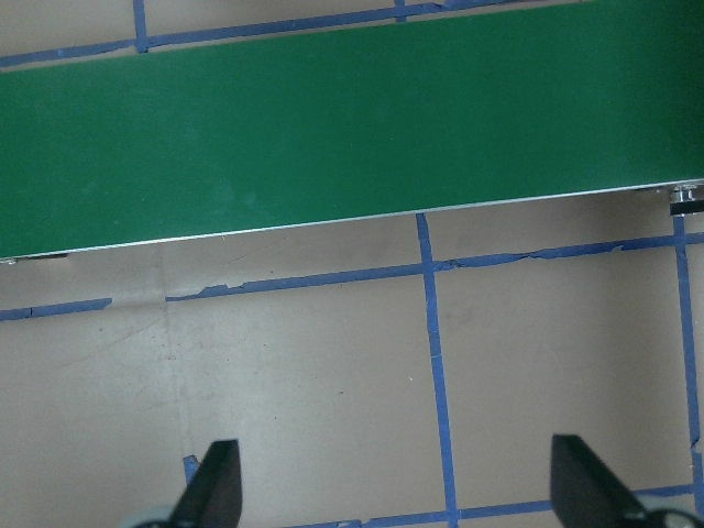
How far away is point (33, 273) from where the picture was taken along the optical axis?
48.7 centimetres

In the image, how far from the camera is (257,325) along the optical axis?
0.487 meters

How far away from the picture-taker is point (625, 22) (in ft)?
1.323

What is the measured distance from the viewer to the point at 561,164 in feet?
1.331

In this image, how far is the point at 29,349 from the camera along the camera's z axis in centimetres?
49.0

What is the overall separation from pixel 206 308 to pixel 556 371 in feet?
1.115

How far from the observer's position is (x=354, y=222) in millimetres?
483

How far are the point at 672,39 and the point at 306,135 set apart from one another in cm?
30.2

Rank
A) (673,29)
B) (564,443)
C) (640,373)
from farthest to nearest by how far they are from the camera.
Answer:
(640,373) > (673,29) > (564,443)

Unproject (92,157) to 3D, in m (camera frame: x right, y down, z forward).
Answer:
(-0.214, -0.086, 0.412)

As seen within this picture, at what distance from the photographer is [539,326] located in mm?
485

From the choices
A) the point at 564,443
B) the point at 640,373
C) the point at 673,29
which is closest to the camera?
the point at 564,443

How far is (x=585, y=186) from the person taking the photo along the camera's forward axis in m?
0.405

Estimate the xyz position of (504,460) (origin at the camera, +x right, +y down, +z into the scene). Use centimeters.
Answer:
(14.3, 19.0, 49.1)

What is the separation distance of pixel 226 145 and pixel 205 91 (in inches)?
1.83

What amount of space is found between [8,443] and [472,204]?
49.5 centimetres

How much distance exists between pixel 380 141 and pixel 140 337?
0.294m

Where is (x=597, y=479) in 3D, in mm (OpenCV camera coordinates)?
(57, 51, 119)

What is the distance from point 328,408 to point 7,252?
0.307m

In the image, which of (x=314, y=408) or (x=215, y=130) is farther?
(x=314, y=408)

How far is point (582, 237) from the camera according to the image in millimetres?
481

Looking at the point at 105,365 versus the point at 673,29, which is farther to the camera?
the point at 105,365
